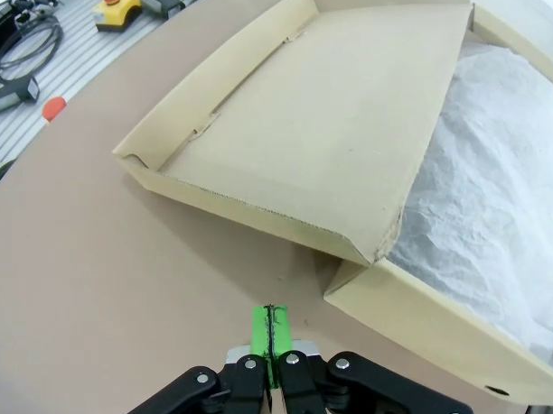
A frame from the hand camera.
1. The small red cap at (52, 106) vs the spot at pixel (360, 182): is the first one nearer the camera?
No.
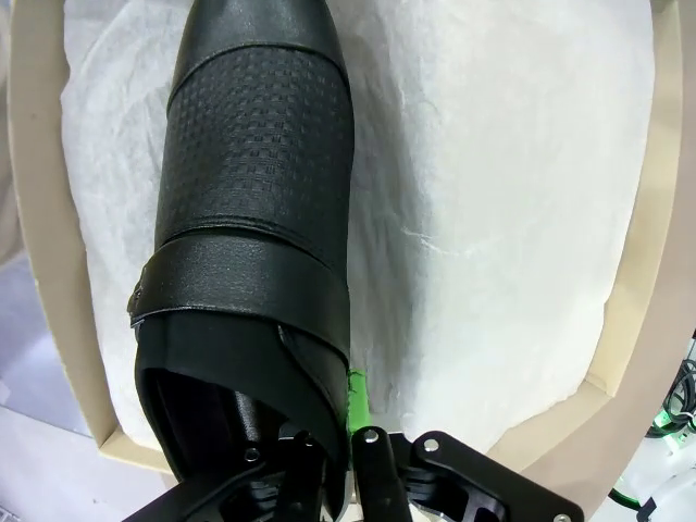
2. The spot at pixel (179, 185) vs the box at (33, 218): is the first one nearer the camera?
Yes.
